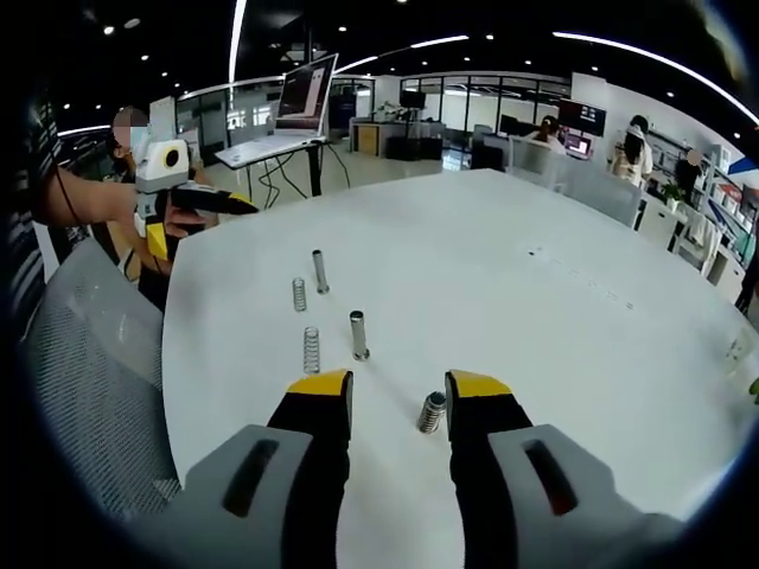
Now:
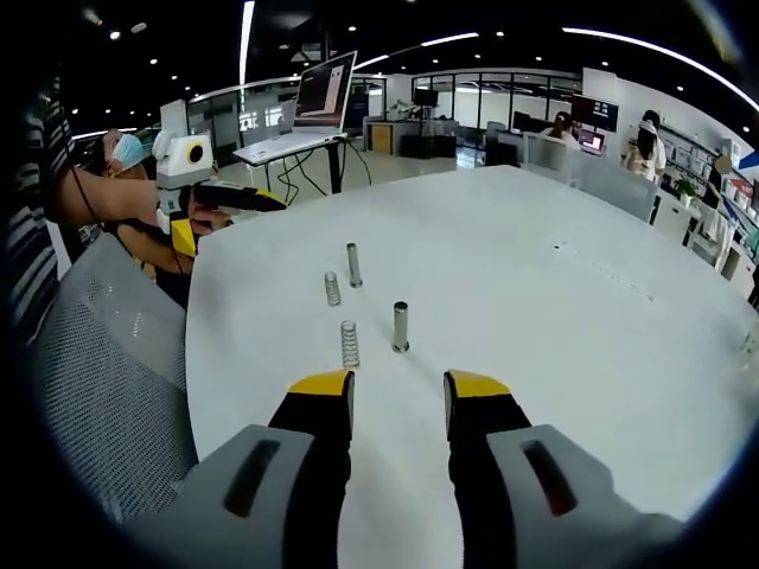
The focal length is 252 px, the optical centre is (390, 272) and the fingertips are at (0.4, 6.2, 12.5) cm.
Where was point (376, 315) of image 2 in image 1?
[340, 322]
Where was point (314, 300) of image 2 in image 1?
[284, 305]
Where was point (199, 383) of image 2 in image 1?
[175, 385]
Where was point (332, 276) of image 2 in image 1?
[300, 282]
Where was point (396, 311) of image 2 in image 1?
[352, 319]
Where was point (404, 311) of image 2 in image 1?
[361, 319]
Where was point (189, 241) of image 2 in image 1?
[162, 245]
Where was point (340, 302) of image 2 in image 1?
[306, 308]
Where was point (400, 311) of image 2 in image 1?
[356, 319]
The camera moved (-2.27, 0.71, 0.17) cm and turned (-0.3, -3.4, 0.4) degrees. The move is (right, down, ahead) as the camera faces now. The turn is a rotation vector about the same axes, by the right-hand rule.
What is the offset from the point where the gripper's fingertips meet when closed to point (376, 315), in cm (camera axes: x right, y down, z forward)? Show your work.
Match in image 1: (340, 322)
Lens distortion: too large to triangulate
Depth by eye ≈ 29.0 cm
Right of the camera = (x - centre x) * depth / focal length = (376 - 390) * 29.0 / 252 = -1.6 cm
Down from the camera = (y - centre y) * depth / focal length = (315 - 272) * 29.0 / 252 = 4.9 cm
From the fingertips = (right, down, depth) - fingertips = (-1.6, 4.9, 29.0) - (0.4, 6.2, 12.5) = (-2.0, -1.3, 16.5) cm
Between the fingers? no
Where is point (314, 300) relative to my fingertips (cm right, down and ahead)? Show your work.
Match in image 1: (284, 305)
Lens distortion: too large to triangulate
Depth by eye ≈ 31.3 cm
Right of the camera ≈ -9.7 cm
Down from the camera ≈ 3.6 cm
From the fingertips = (right, down, depth) - fingertips = (-9.7, 3.6, 31.3) - (0.4, 6.2, 12.5) = (-10.1, -2.6, 18.8) cm
Between the fingers? no
